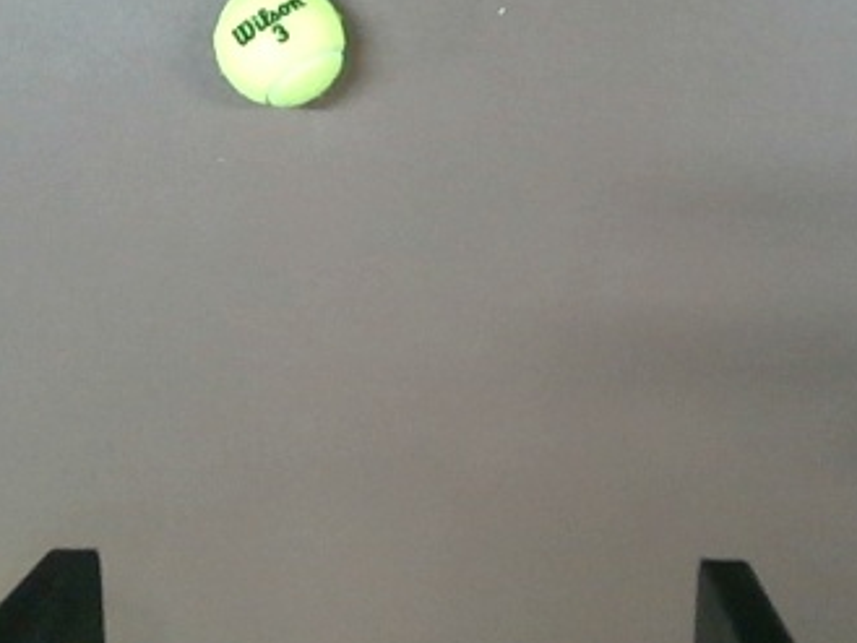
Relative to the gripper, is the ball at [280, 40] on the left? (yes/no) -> Yes
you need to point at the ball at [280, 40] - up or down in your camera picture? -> Up
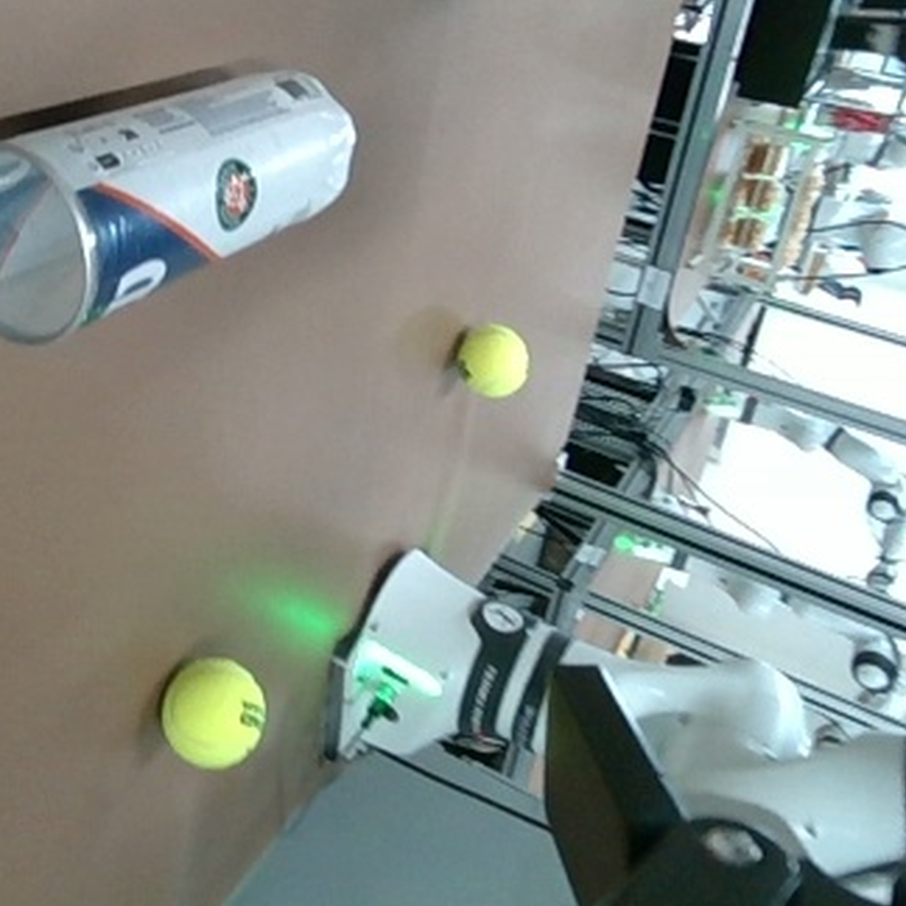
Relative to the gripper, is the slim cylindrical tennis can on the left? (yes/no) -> Yes
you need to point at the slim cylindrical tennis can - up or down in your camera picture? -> Up
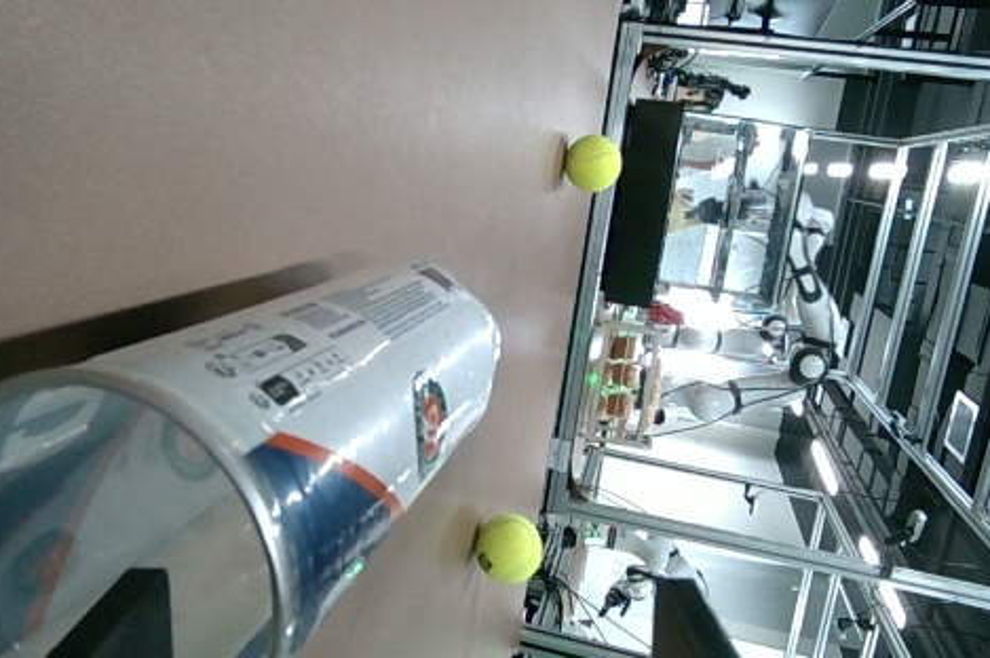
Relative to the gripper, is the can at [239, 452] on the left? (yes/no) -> Yes
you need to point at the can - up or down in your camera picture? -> Up
